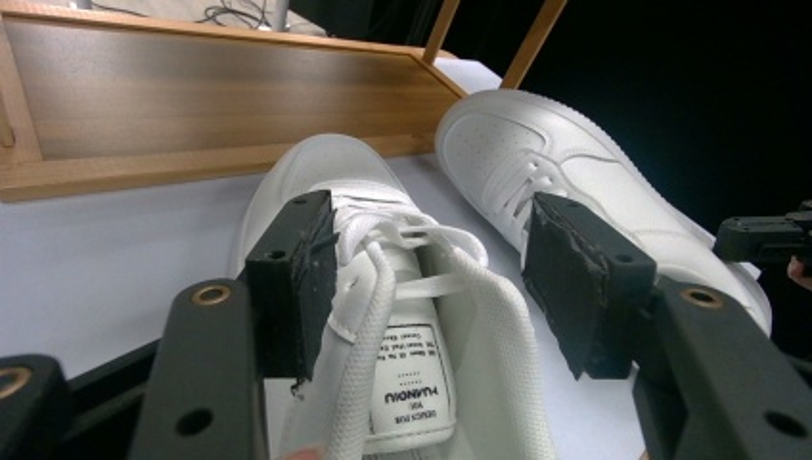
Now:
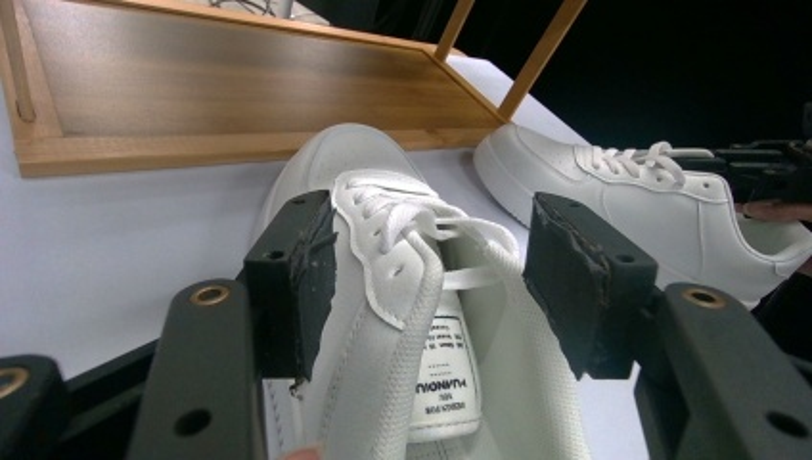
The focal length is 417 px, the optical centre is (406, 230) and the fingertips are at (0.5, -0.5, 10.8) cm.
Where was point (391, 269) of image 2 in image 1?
[348, 281]
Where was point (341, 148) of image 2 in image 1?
[317, 159]
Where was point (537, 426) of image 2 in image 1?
[505, 434]
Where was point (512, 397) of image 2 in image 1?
[481, 404]
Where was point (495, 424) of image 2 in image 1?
[470, 430]
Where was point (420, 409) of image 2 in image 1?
[389, 418]
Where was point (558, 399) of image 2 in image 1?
[523, 405]
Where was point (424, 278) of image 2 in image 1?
[375, 290]
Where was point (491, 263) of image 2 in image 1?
[457, 270]
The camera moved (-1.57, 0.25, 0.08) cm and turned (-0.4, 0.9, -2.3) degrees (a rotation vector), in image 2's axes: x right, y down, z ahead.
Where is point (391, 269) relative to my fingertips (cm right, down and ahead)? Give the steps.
In image 1: (348, 281)
Lens distortion: small
With the camera's turn undone = (348, 281) rotated by (0.4, -0.9, 2.3) degrees = (339, 276)
Shift in x = 339 − 391 = -52 px
Pixels from centre = 339 − 406 = -67 px
Depth = (focal length × move right − pixels from centre × move ahead) ÷ shift = (417 × (-1.57) − (-67) × 0.08) ÷ (-52) = (-654.69 − (-5.36)) ÷ (-52) = -649.33 ÷ (-52) = 12.5 cm
Right of the camera = (x − centre x) × depth ÷ focal length = (391 − 406) × 12.5 ÷ 417 = -0.4 cm
Down from the camera = (y − centre y) × depth ÷ focal length = (269 − 230) × 12.5 ÷ 417 = 1.2 cm
From the fingertips = (right, down, depth) − fingertips = (-0.4, 1.2, 12.5) − (0.5, -0.5, 10.8) = (-0.9, 1.7, 1.7) cm
Between the fingers? no
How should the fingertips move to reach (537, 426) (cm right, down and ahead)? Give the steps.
In image 1: (505, 434)
Lens distortion: small
With the camera's turn undone = (505, 434) rotated by (0.4, -0.9, 2.3) degrees = (490, 433)
Shift in x = 490 − 537 = -47 px
Pixels from centre = 490 − 406 = 84 px
Depth = (focal length × move right − pixels from centre × move ahead) ÷ shift = (417 × (-1.57) − 84 × 0.08) ÷ (-47) = (-654.69 − 6.72) ÷ (-47) = -661.41 ÷ (-47) = 14.1 cm
Right of the camera = (x − centre x) × depth ÷ focal length = (537 − 406) × 14.1 ÷ 417 = 4.4 cm
Down from the camera = (y − centre y) × depth ÷ focal length = (426 − 230) × 14.1 ÷ 417 = 6.6 cm
From the fingertips = (right, down, depth) − fingertips = (4.4, 6.6, 14.1) − (0.5, -0.5, 10.8) = (3.9, 7.1, 3.3) cm
Between the fingers? no
